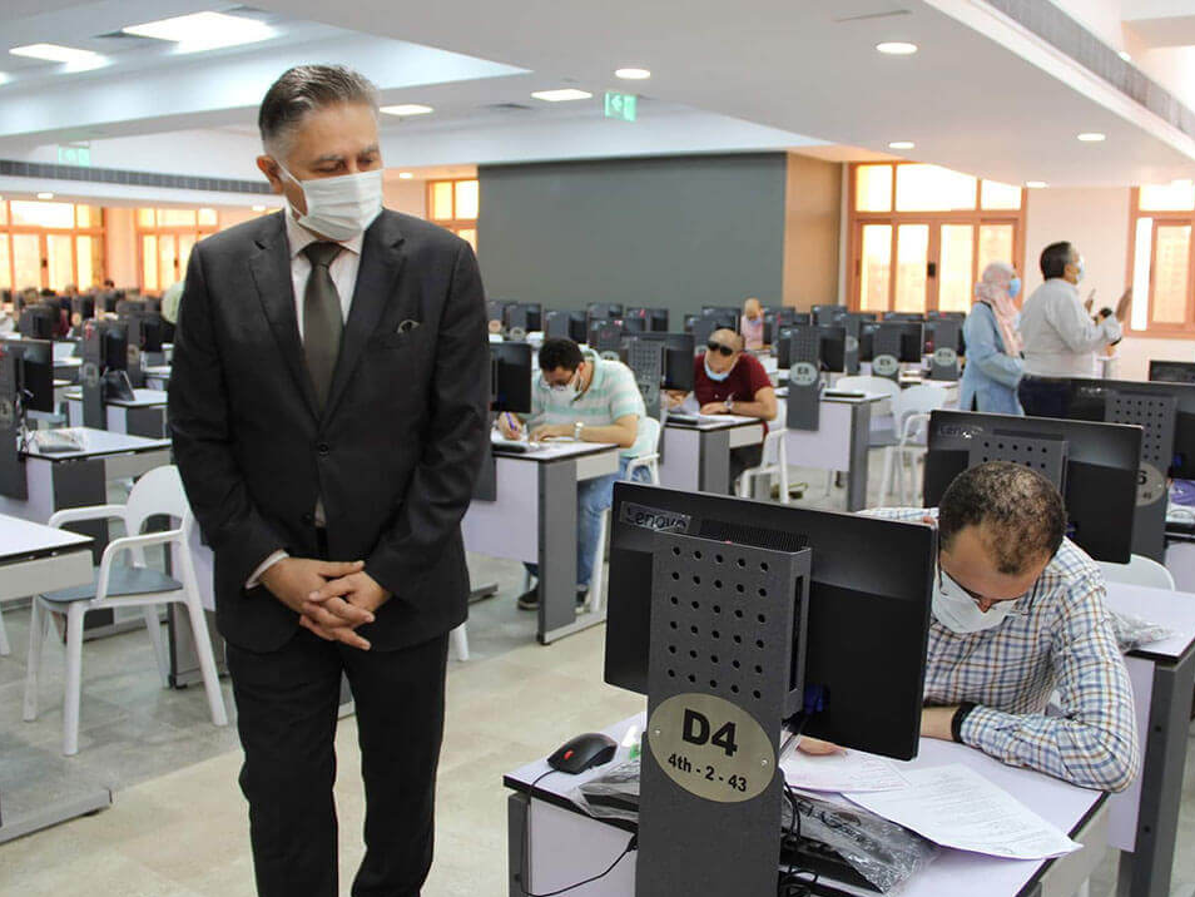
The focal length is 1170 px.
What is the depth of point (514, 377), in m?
4.887
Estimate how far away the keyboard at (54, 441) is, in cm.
482.4
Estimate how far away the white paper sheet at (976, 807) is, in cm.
160.5
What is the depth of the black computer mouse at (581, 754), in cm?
182.3
